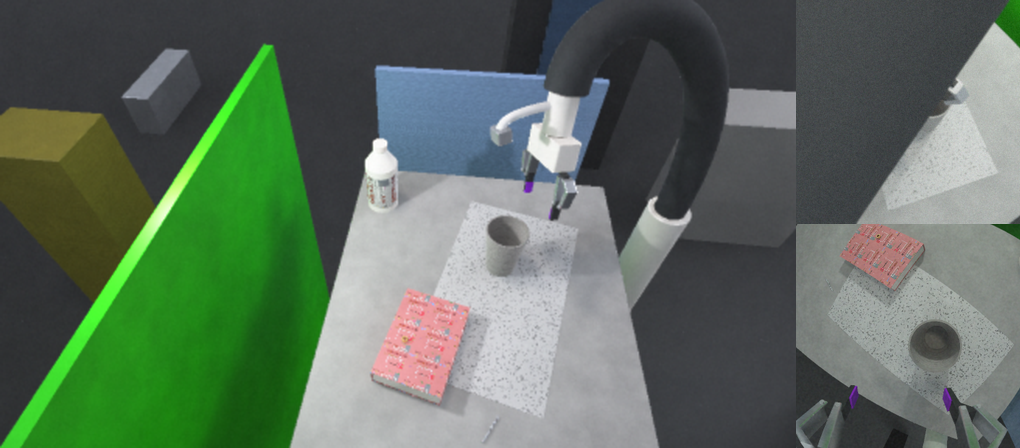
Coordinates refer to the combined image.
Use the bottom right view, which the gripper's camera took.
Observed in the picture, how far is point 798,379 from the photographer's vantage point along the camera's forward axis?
1.730m

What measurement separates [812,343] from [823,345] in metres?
0.054

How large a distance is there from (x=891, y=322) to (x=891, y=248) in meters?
0.174

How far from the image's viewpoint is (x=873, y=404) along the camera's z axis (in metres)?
1.450

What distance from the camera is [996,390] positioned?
1.002 ft

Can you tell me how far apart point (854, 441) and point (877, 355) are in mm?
2073

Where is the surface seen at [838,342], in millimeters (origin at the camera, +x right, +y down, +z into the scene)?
(-199, 20, 385)

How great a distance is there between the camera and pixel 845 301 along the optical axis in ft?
1.191

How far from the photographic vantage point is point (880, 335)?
352mm

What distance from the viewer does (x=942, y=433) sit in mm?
351

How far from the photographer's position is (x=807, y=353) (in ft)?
1.394

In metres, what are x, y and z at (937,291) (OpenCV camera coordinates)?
(0.067, -0.098, 0.310)

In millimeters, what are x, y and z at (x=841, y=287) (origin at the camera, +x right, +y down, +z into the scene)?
(-185, -134, 362)

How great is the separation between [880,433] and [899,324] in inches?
67.12

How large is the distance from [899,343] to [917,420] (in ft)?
0.732

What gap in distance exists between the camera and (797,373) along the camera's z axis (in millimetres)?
1717

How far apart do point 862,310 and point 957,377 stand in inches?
11.30

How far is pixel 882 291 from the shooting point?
0.337 m

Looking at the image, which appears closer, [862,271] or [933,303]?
[933,303]
